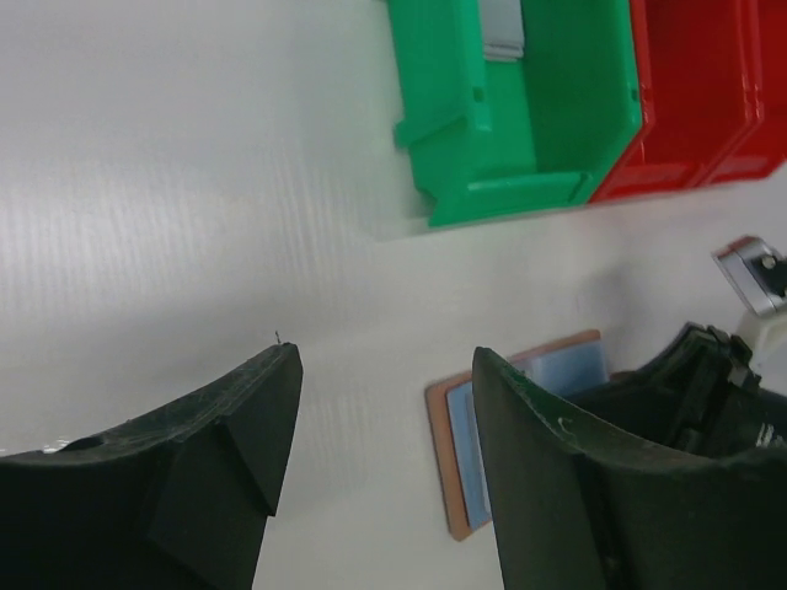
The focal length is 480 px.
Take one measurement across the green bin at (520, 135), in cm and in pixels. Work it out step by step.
True span ~ 13.2 cm
Opposite edges: (405, 113), (639, 102)
Span in pixels = sqrt((639 - 405)**2 + (113 - 102)**2) = 234 px
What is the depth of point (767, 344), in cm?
27.0
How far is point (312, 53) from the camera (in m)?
0.262
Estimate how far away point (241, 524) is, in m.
0.097
